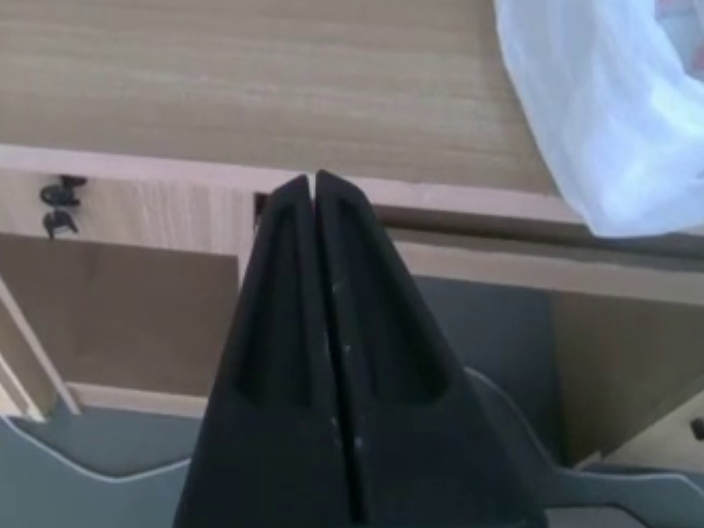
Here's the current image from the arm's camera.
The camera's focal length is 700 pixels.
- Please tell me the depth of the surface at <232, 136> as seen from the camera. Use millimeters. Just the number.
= 497
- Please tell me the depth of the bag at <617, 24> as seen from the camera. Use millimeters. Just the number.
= 428
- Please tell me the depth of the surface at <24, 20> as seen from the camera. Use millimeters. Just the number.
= 531
